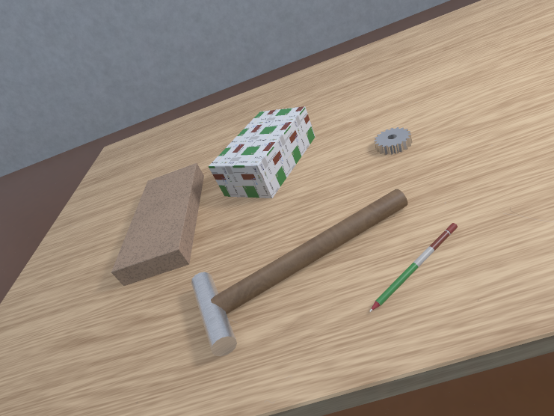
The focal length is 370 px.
Of the pair the box near x=161, y=227 and the hammer near x=281, y=271, the one farther out is the box.
Of the pen near x=413, y=266 and point x=213, y=173, the one with the larger depth is point x=213, y=173.
The range offset of point x=363, y=106 beyond point x=266, y=164 is 15.1 centimeters.
From the lens, point x=483, y=304 is about 33.1 centimeters away.
Measured from the camera, point x=149, y=234 is 56.4 centimeters away.
The distance from the camera to point x=442, y=118 comes out to 58.5 centimeters.
From where the picture was taken, point x=58, y=221 is about 80.0 centimeters away.
distance from the hammer near x=281, y=271 to the box near x=161, y=227 is roughly 23.4 centimeters
